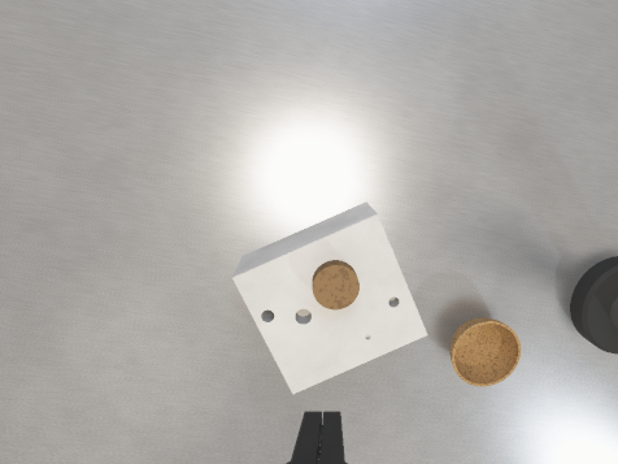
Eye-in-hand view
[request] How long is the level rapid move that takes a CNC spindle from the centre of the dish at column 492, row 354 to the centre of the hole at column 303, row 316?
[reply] 168 mm
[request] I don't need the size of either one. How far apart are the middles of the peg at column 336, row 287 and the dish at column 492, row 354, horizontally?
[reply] 158 mm
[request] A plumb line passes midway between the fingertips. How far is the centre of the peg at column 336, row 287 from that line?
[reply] 18 mm
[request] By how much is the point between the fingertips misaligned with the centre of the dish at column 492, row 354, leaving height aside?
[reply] 167 mm
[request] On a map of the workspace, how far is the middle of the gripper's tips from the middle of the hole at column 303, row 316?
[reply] 18 mm
